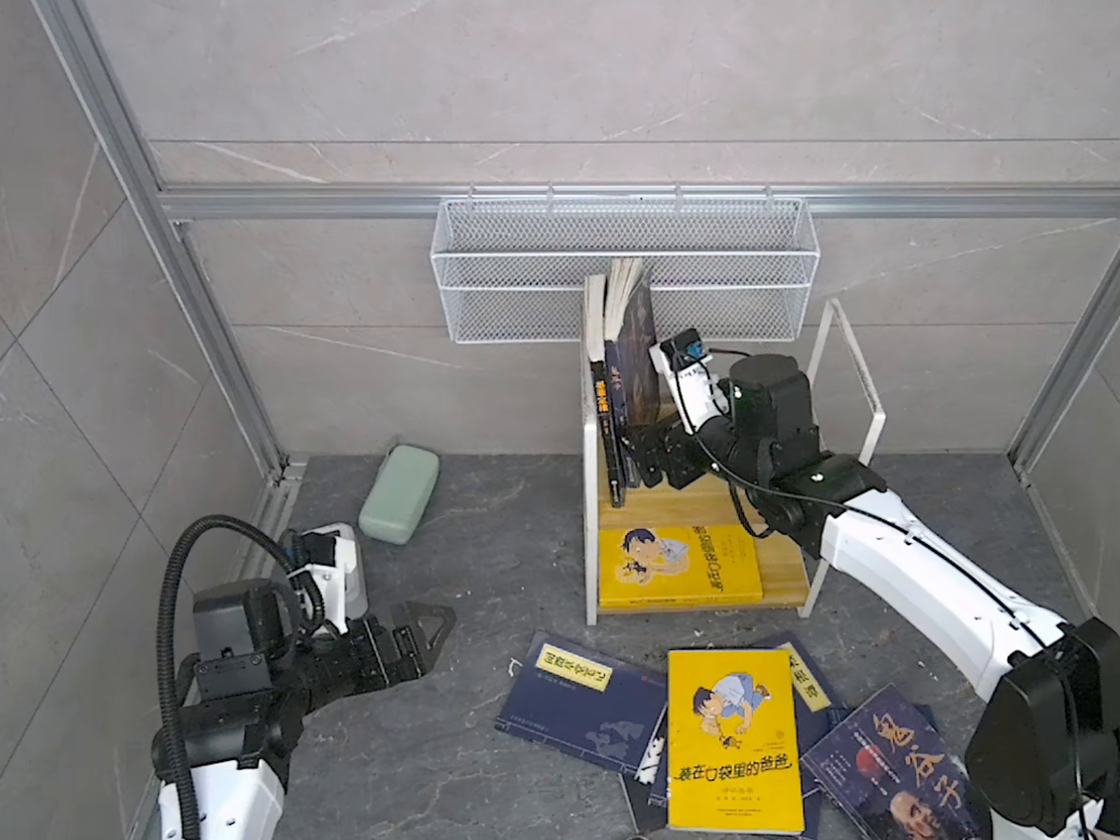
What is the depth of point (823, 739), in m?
0.889
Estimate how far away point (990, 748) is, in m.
0.533
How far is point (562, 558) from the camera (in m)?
1.109
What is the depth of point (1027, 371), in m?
1.156
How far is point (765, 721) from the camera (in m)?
0.902
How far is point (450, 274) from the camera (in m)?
0.908
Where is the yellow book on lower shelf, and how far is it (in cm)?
(680, 564), 104.6 cm
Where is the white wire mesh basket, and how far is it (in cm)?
(504, 281), 90.4 cm
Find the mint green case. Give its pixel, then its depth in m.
(395, 504), 1.131 m
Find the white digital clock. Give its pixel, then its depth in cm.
(329, 566), 68.8 cm
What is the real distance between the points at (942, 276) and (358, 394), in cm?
84.3
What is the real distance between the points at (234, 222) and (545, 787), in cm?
78.6
